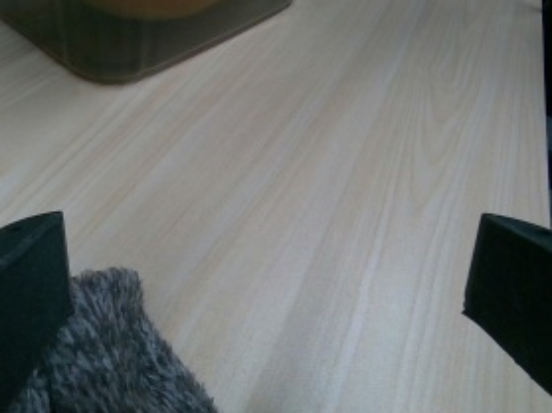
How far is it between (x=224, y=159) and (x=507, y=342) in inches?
6.04

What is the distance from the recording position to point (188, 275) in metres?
0.164

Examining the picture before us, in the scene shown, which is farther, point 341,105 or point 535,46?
point 535,46

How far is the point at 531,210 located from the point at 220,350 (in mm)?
188

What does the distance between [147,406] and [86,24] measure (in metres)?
0.168

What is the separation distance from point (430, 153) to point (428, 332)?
113mm

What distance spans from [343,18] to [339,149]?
148mm

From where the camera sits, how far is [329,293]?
0.177 meters

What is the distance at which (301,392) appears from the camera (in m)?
0.149

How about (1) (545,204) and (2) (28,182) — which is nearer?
(2) (28,182)

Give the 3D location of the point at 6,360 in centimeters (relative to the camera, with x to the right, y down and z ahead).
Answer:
(-4.3, 2.5, 6.5)

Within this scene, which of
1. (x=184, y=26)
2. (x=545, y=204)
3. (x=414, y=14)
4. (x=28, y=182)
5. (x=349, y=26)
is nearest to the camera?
(x=28, y=182)

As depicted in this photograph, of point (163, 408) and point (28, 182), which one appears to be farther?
point (28, 182)

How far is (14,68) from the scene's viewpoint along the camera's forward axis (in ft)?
0.682

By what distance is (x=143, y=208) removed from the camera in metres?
0.177

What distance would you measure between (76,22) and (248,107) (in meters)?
0.096

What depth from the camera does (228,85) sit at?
0.799 ft

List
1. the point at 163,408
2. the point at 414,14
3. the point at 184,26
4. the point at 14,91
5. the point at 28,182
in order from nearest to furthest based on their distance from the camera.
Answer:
the point at 163,408 → the point at 28,182 → the point at 14,91 → the point at 184,26 → the point at 414,14

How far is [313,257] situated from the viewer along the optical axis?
0.186 metres

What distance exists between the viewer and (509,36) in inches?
15.05

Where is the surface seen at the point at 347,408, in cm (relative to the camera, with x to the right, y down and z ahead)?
(2.4, 6.9, 15.0)

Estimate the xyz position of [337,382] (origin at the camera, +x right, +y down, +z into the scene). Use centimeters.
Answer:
(2.1, 6.2, 15.5)

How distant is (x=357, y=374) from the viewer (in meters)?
0.159
